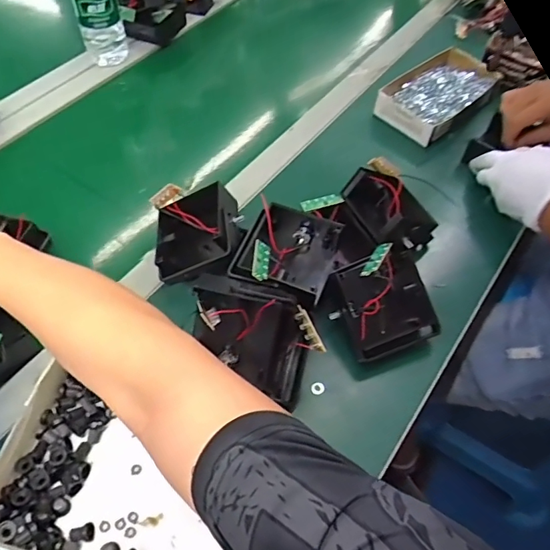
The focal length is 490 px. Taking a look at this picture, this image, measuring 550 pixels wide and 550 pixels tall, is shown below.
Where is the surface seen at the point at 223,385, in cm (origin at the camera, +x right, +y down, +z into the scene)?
(-3.2, 7.0, 30.9)

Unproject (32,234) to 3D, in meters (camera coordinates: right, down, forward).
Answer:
(-0.276, -0.046, 0.554)

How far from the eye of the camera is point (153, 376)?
12.33 inches

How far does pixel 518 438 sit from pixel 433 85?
2.202 feet

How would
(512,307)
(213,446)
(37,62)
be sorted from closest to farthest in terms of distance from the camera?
1. (213,446)
2. (512,307)
3. (37,62)

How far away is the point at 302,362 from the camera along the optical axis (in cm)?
47.6

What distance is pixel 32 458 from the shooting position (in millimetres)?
426

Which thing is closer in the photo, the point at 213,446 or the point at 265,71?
the point at 213,446

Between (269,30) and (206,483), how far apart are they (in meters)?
0.976

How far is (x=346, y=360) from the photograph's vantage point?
1.638 ft

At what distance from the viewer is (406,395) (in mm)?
545

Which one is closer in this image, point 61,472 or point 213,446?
point 213,446

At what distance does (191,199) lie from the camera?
550 mm

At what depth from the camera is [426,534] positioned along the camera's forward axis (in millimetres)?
225

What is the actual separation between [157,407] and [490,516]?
1104mm

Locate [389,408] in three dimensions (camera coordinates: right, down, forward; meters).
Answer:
(0.124, 0.144, 0.527)

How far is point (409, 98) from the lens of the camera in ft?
2.293

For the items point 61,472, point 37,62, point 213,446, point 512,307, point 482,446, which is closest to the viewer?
point 213,446

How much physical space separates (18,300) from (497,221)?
507 millimetres

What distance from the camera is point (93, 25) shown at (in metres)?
0.723

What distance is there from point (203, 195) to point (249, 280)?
0.450ft

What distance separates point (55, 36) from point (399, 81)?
61.9 centimetres

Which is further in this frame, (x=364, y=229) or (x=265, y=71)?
(x=265, y=71)
